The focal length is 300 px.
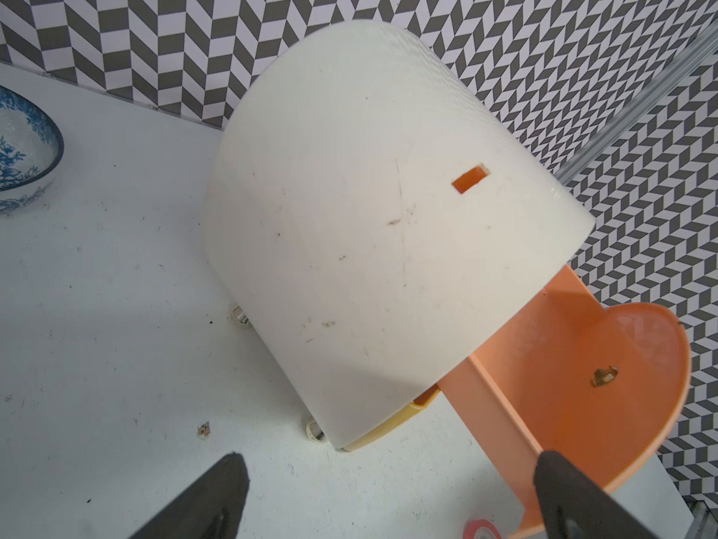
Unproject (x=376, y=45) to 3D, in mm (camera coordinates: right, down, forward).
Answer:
(10, -112, 168)

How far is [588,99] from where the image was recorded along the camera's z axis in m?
0.63

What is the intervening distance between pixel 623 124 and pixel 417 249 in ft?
2.78

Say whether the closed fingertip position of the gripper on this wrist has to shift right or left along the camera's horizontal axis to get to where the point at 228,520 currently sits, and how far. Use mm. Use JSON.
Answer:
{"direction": "left", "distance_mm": 41}

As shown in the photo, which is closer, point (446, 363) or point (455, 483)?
point (446, 363)

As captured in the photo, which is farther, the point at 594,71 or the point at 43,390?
the point at 594,71

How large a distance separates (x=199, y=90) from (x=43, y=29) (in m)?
0.14

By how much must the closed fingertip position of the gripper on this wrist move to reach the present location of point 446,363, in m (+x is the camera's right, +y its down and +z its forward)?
(0.033, -0.019, 0.032)

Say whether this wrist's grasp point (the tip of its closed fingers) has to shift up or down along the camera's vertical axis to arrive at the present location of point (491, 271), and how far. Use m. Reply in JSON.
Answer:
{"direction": "up", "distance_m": 0.055}

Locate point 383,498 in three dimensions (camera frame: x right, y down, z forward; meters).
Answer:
(0.023, 0.205, 0.275)

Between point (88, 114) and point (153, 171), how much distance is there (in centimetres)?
8.5

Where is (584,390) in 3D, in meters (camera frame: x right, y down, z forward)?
(0.144, 0.072, 0.181)

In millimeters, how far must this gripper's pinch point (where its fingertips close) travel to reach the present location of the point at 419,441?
276

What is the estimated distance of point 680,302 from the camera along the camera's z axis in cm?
59.1

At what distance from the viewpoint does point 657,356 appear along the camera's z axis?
154mm

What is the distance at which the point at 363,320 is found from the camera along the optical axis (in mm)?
142

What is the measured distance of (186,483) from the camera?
21.6 centimetres

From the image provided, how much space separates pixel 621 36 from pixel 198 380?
80.3 cm

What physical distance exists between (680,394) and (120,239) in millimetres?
409

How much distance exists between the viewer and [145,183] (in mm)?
342

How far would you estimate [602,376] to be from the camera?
17.7cm

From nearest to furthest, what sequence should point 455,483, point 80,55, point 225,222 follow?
point 225,222
point 455,483
point 80,55

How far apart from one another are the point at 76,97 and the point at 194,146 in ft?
0.37

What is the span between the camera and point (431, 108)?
0.16m

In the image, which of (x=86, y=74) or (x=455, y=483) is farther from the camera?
(x=86, y=74)

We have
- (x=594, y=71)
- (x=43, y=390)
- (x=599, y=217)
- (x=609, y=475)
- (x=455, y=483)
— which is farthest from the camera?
(x=599, y=217)

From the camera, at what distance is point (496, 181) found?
0.474 feet
